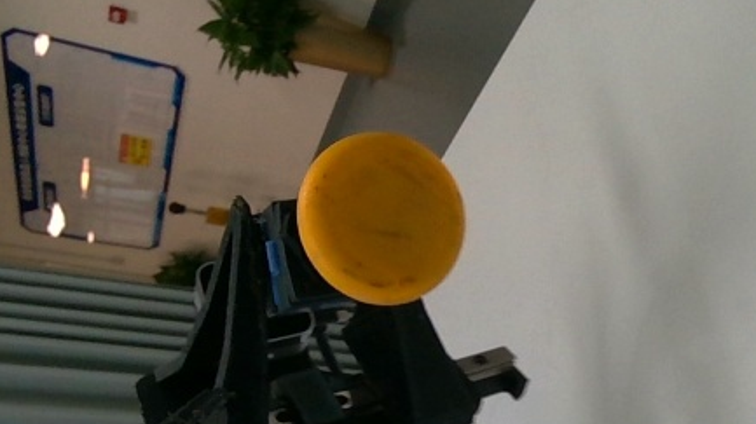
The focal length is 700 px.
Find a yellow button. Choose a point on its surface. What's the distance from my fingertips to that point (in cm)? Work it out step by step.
Where the fingertips would meet: pixel (500, 412), depth ≈ 10.0 cm
Yellow button: pixel (381, 208), depth ≈ 16.8 cm
Forward = object depth − fingertip depth = 16.8 − 10.0 = 6.8 cm
Right of the fingertips ≈ -2.3 cm
Down from the fingertips ≈ -3.4 cm
Distance = √(forward² + right² + down²) = √(6.8² + (-2.3)² + (-3.4)²) = 7.9 cm
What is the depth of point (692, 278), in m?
0.366
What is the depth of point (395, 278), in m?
0.166
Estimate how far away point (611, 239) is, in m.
0.437
